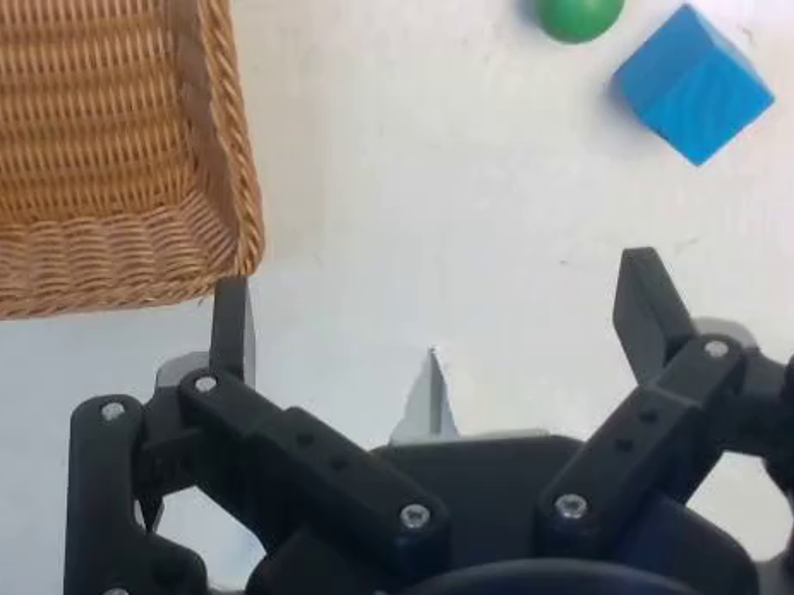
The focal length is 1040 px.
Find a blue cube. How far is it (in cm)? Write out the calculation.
Location: (690, 84)
Edge pixels: (646, 41), (736, 130)
Span in the image = √((736 - 646)² + (130 - 41)²) = 127 px
True span ≈ 6.7 cm
Distance from the camera = focal length × true span / span in the image = 1040 × 6.7 / 127 = 54.9 cm
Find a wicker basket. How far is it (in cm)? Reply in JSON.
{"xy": [54, 144], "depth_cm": 56.6}
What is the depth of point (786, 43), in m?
0.55
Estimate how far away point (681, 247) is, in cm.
64.5
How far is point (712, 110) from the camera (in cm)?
52.5
